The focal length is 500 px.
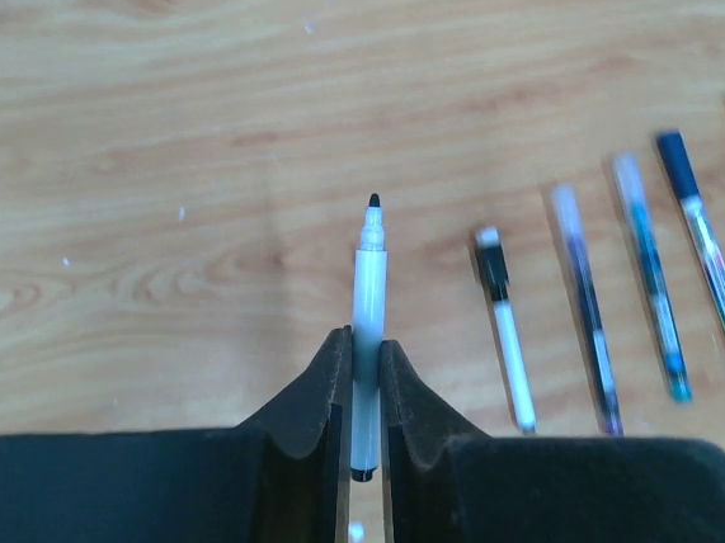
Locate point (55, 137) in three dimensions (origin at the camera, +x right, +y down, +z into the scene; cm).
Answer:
(-16.5, -7.2, 26.8)

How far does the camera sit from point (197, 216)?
26.8 centimetres

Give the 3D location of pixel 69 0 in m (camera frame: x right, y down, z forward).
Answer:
(-0.161, -0.149, 0.276)

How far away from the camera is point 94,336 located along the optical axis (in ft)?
0.85

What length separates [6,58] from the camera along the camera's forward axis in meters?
0.27

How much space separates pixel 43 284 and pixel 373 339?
0.683 ft

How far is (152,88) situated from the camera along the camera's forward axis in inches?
10.78

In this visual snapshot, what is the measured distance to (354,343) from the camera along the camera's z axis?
141 mm

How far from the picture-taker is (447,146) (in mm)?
281

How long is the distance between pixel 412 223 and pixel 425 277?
30mm

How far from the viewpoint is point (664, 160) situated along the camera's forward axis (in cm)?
28.4

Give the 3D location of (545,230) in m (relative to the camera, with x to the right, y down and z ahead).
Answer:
(0.103, -0.023, 0.279)

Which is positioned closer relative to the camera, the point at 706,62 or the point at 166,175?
the point at 166,175

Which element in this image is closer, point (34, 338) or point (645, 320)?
point (34, 338)

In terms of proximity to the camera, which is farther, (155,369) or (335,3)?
(335,3)

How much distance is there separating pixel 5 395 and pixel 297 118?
210 millimetres

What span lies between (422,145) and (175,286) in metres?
0.15

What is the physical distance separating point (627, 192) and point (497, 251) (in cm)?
8.6

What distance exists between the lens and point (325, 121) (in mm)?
278

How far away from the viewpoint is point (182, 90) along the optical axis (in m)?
0.28

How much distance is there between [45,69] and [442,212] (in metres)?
0.23
